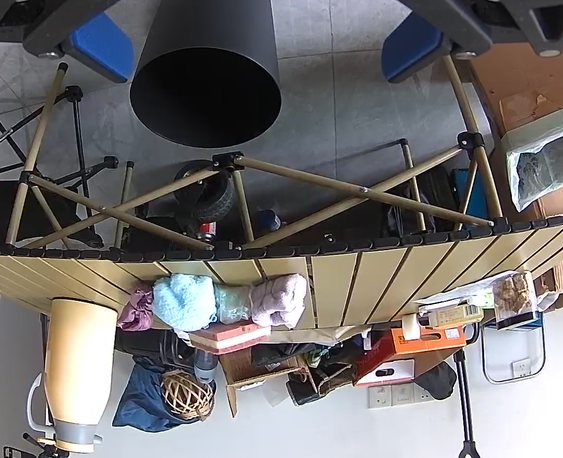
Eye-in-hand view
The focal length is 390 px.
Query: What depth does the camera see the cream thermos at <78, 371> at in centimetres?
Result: Roughly 63.1 cm from the viewpoint.
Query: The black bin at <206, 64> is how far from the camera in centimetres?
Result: I'd say 67.1 cm.
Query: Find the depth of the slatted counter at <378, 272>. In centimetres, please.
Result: Roughly 52.0 cm from the viewpoint.
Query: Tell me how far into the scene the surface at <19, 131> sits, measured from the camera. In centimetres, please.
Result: It's 94.6 cm away.
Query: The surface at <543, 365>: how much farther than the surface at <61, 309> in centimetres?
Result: About 58.6 cm further away.
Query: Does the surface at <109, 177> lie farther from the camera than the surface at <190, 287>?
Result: yes
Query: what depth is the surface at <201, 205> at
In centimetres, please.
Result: Roughly 106.6 cm.
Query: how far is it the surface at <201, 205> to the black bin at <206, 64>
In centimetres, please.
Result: Just about 47.1 cm.
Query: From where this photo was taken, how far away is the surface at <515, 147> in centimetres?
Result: Looks like 53.7 cm.
